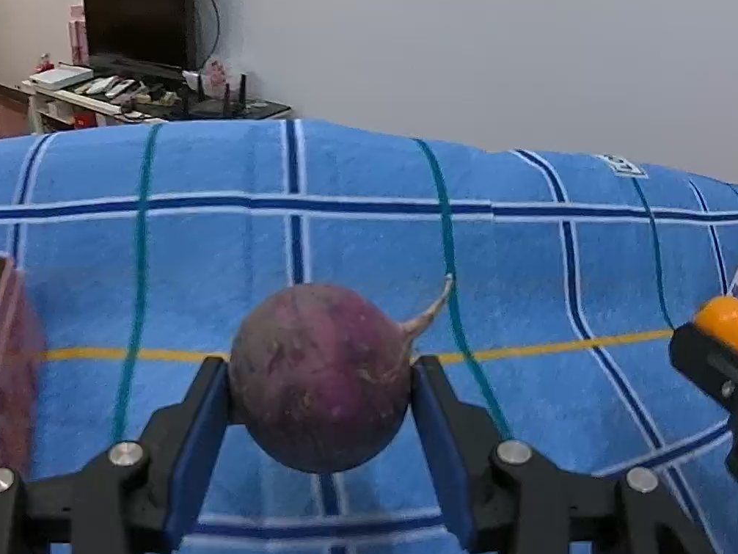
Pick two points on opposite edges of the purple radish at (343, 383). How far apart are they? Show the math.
Real size ≈ 4.7 cm
Edge pixels: (339, 285), (348, 469)
Apparent size = sqrt((348 - 339)^2 + (469 - 285)^2) = 184 px
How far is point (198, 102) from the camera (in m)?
1.393
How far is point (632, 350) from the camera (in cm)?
20.7
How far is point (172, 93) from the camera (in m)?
1.447
